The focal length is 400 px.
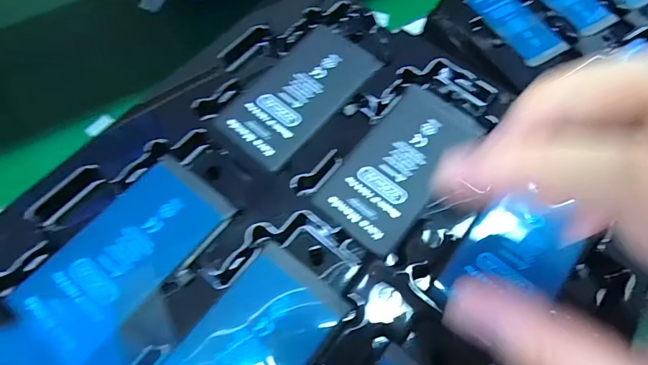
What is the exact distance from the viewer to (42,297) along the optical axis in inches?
6.25

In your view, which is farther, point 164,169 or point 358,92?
point 358,92

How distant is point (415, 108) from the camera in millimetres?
205

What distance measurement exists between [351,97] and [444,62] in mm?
52

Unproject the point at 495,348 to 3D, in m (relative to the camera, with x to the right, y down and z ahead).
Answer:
(0.049, 0.048, 0.117)

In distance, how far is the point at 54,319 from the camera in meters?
0.155

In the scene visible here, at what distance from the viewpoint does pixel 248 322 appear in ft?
0.520

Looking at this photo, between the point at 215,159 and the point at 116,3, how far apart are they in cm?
28.9

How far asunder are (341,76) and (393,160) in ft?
0.178

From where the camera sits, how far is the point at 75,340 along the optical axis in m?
0.153

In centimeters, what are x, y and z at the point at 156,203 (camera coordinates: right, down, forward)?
(-7.3, 0.9, 17.7)

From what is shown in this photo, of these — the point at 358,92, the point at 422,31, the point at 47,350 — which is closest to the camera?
the point at 47,350

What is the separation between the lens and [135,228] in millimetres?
171

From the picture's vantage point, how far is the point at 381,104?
20.5cm

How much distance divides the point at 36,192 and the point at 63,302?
4.8cm

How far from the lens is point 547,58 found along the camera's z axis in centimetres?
33.1

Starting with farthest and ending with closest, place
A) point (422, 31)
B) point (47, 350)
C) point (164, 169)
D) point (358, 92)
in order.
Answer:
point (422, 31) → point (358, 92) → point (164, 169) → point (47, 350)

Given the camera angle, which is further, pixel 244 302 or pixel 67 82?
pixel 67 82

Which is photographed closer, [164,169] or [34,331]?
[34,331]

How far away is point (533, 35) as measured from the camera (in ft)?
1.112

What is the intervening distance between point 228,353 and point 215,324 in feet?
0.039

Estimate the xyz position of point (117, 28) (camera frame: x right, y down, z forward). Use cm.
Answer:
(-19.8, -14.7, 38.7)

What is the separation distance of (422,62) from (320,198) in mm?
89
